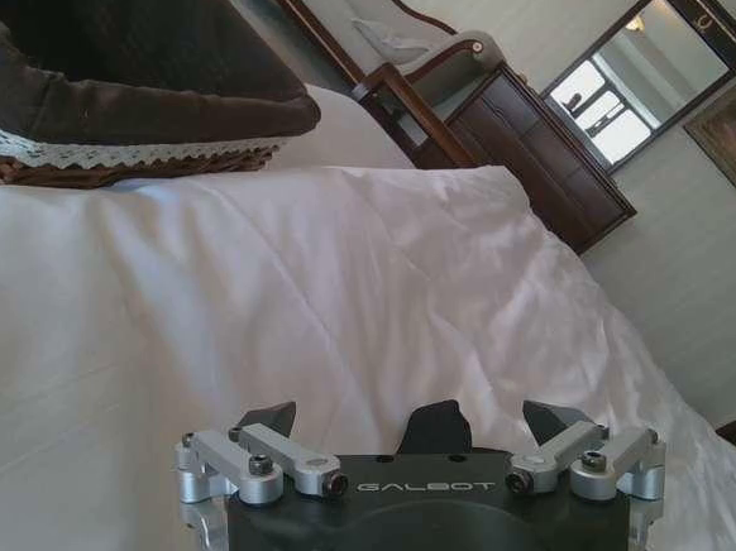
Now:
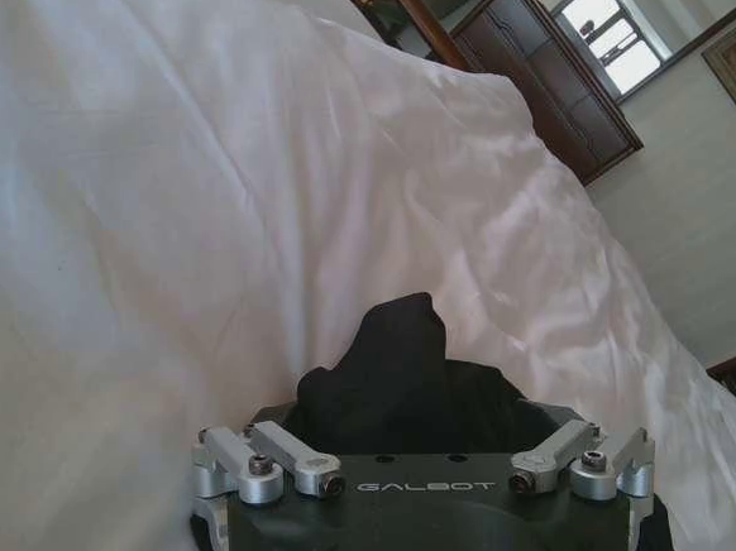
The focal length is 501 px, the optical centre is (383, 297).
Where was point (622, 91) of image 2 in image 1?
[612, 162]
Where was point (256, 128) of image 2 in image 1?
[328, 290]
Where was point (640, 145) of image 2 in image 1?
[634, 212]
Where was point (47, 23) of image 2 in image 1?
[213, 252]
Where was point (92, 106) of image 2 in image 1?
[241, 303]
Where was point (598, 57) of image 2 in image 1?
[588, 128]
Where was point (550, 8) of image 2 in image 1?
[539, 91]
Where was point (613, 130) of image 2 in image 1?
[607, 199]
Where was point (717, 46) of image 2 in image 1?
[697, 119]
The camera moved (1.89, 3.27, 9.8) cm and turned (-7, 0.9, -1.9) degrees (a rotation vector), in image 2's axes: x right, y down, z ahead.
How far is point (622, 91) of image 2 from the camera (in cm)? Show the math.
Match in image 1: (612, 162)
Lens distortion: small
Corrected for the turn = (612, 162) rotated by (7, -0.9, 1.9) degrees = (617, 103)
Parallax in y = 103 - 91 = 12 px
Pixels from centre = 103 - 297 = -194 px
Depth = (focal length * move down - pixels from centre * move ahead) / parallax = (501 * 3.27 - (-194) * 9.8) / 12 = (1638.27 - (-1901.2)) / 12 = 3539.47 / 12 = 295.0 cm
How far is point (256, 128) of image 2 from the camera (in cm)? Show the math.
Match in image 1: (328, 290)
Lens distortion: small
Corrected for the turn = (328, 290) rotated by (7, -0.9, 1.9) degrees = (321, 226)
Parallax in y = 226 - 128 = 98 px
Pixels from centre = 226 - 297 = -71 px
Depth = (focal length * move down - pixels from centre * move ahead) / parallax = (501 * 3.27 - (-71) * 9.8) / 98 = (1638.27 - (-695.8)) / 98 = 2334.07 / 98 = 23.8 cm
